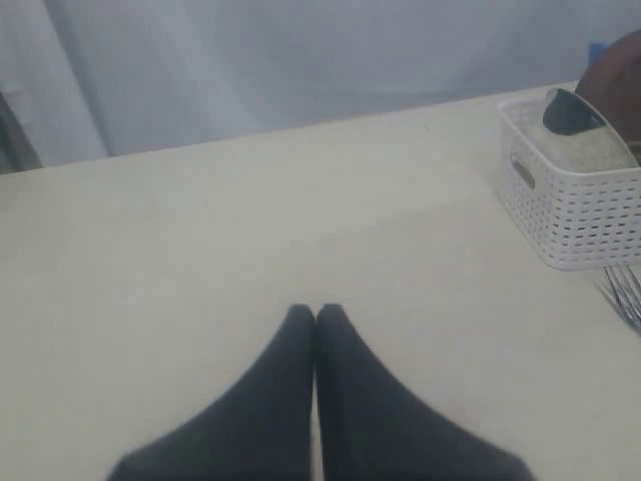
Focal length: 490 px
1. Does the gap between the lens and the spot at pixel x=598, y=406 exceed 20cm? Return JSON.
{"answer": true}
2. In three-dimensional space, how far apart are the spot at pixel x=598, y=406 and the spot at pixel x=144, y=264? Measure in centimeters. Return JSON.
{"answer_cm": 36.2}
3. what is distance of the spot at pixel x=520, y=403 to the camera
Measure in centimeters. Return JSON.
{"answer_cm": 29.5}
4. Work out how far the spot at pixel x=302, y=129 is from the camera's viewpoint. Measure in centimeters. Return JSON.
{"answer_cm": 65.1}
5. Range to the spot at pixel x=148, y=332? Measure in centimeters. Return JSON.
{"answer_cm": 37.6}
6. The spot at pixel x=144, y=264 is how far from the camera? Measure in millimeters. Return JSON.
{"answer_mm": 446}
